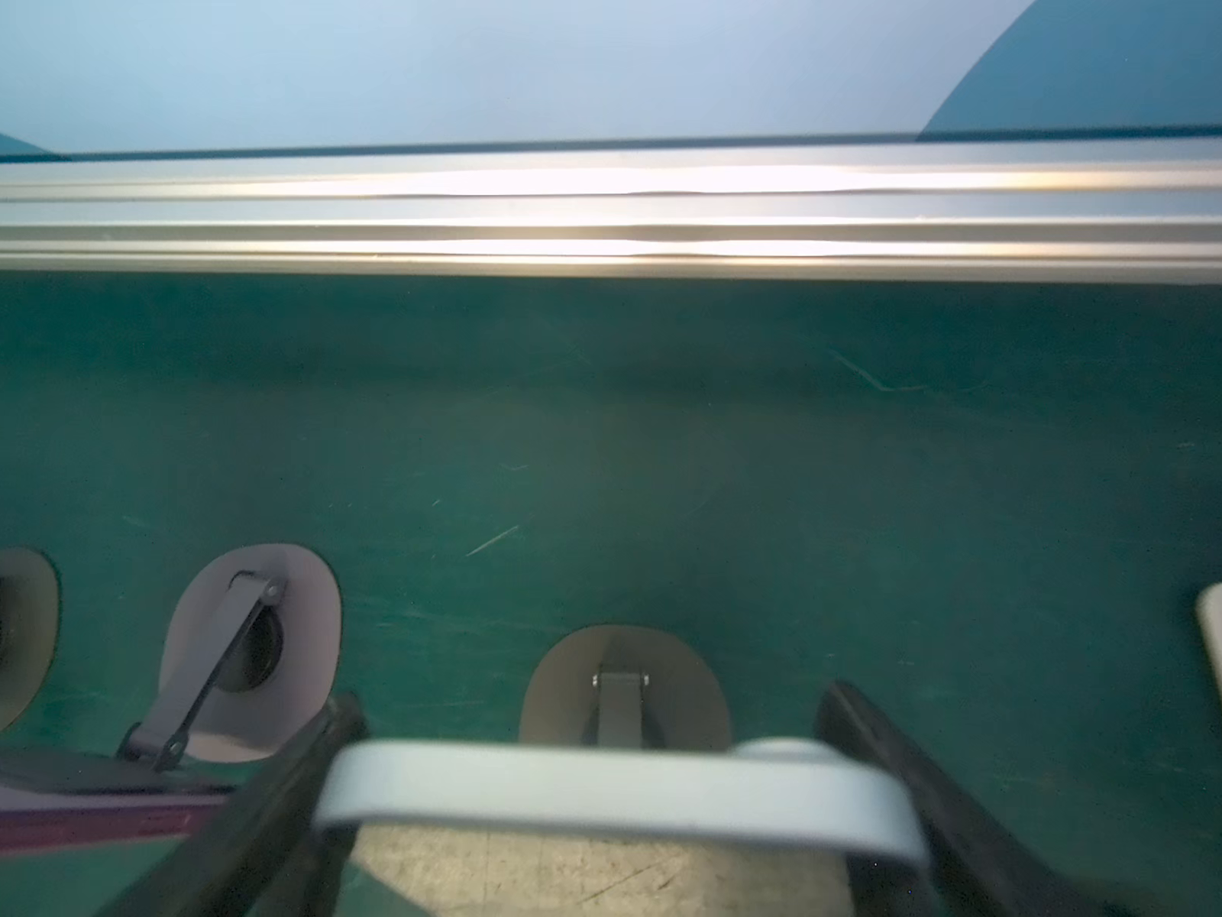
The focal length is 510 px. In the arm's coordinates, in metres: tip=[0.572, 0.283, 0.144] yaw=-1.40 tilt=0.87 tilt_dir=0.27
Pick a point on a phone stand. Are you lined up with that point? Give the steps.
Phone stand: at (626, 682)
Where the gripper would land if it went straight down: (577, 715)
Offset right in the image ~ 0.005 m
Offset up in the image ~ -0.001 m
Image right, in the arm's axes = (cos(yaw), sin(yaw)) = (cos(-1.40), sin(-1.40)) = (0.170, -0.985)
Image up, in the arm's axes = (-sin(yaw), cos(yaw)) = (0.985, 0.170)
Move = offset right * image right + offset up * image up = 0.005 * (0.170, -0.985) + (-0.001) * (0.985, 0.170) = (0.000, -0.005) m
Target = tip + move = (0.572, 0.283) + (0.000, -0.005) = (0.572, 0.278) m
Length of the move = sqrt(0.000**2 + (-0.005)**2) = 0.005 m
Lined up (within 0.02 m)? 0.005 < 0.02, so yes
